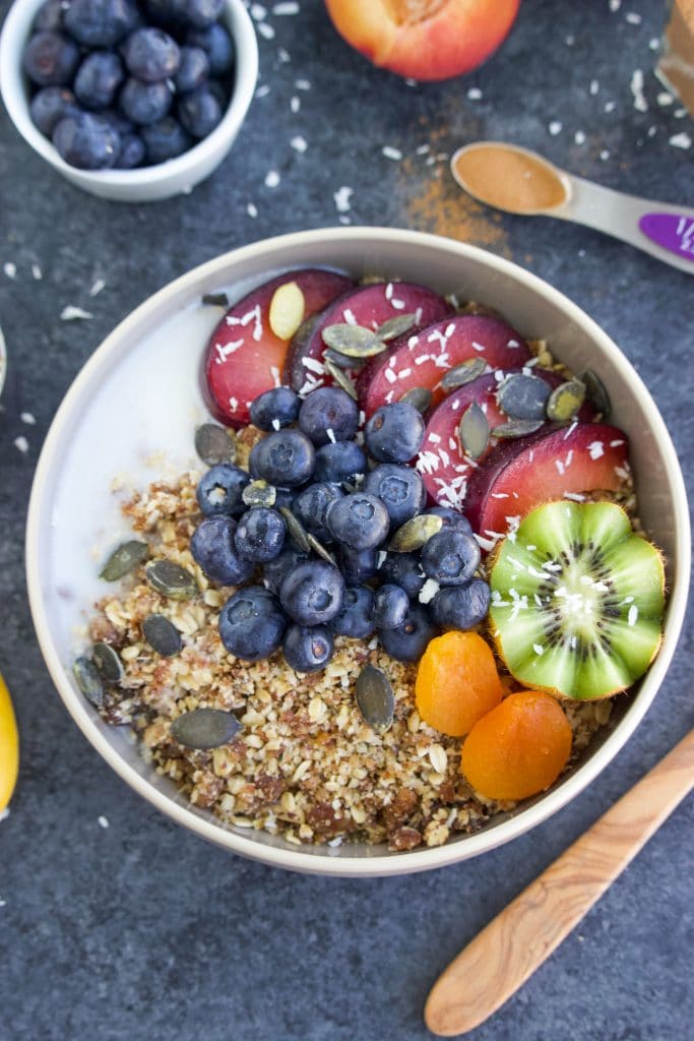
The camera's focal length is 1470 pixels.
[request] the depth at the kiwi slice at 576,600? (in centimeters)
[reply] 33.9 centimeters.
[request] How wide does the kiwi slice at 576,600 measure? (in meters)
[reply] 0.046 meters.
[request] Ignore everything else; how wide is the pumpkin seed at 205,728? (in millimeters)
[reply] 9 millimeters.
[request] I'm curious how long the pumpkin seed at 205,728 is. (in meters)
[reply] 0.016 meters.
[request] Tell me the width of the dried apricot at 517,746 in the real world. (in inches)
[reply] 1.1 inches.
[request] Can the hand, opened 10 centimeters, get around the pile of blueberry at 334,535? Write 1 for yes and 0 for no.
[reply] 1
